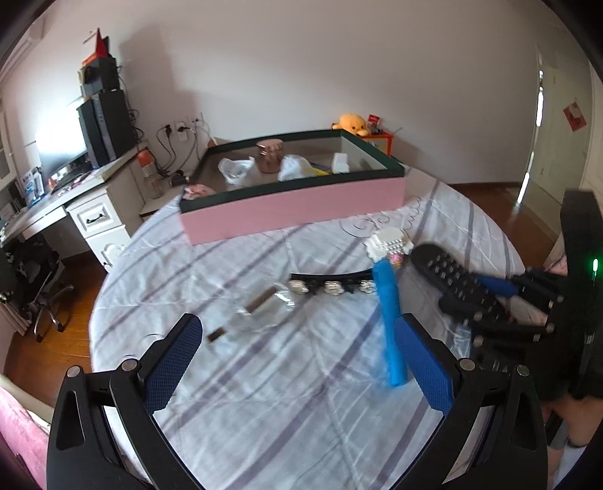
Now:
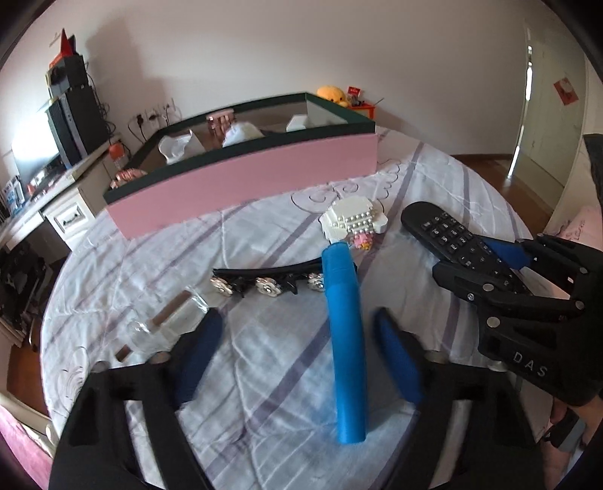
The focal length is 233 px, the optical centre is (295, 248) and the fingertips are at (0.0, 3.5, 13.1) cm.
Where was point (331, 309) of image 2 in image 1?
[382, 300]
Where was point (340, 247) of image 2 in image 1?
[385, 262]
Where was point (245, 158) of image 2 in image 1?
[308, 190]
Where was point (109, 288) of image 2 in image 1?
[182, 284]
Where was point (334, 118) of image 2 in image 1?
[369, 158]
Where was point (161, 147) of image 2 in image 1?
[221, 167]
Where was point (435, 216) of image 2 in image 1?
[438, 255]
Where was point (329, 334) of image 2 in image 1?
[378, 318]
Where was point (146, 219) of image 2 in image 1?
[215, 230]
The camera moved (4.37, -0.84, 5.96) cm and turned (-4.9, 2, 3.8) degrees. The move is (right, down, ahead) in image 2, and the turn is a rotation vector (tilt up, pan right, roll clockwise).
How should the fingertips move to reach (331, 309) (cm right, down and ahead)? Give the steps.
Same point in image 1: (382, 300)
Lens distortion: too large to triangulate
Depth: about 10.4 cm
Right of the camera = (x - centre x) * depth / focal length = (331 - 295) * 10.4 / 233 = 1.6 cm
Down from the camera = (y - centre y) * depth / focal length = (309 - 248) * 10.4 / 233 = 2.7 cm
From the fingertips = (right, down, depth) - fingertips = (1.6, 2.7, 10.4) - (0.0, 3.5, 13.1) = (1.6, -0.8, -2.7) cm
Between the fingers? maybe
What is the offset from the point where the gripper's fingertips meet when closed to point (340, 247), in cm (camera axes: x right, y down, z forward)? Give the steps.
Same point in image 1: (385, 262)
Lens distortion: too large to triangulate
Depth: about 12.3 cm
Right of the camera = (x - centre x) * depth / focal length = (340 - 295) * 12.3 / 233 = 2.4 cm
Down from the camera = (y - centre y) * depth / focal length = (247 - 248) * 12.3 / 233 = -0.1 cm
From the fingertips = (right, down, depth) - fingertips = (2.4, -0.1, 12.3) - (0.0, 3.5, 13.1) = (2.4, -3.6, -0.8) cm
Between the fingers? no
